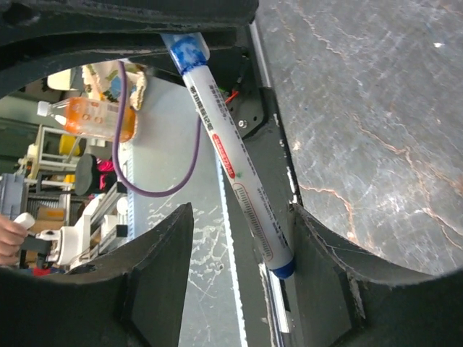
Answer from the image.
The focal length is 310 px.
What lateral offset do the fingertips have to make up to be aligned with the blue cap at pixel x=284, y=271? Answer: right 1.8 cm
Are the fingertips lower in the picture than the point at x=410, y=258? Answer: no
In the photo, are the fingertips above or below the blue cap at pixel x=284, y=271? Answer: above
